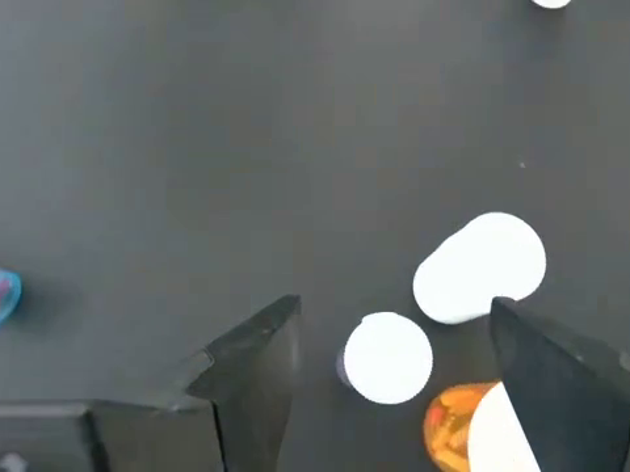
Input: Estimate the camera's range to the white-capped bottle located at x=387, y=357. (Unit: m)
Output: 0.127 metres
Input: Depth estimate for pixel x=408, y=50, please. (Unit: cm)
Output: 23.9 centimetres
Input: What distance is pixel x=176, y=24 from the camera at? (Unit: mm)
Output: 237 millimetres
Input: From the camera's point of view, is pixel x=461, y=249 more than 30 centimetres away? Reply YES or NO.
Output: NO
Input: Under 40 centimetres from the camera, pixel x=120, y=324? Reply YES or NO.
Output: YES
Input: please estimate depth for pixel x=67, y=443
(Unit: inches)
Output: 1.5 inches
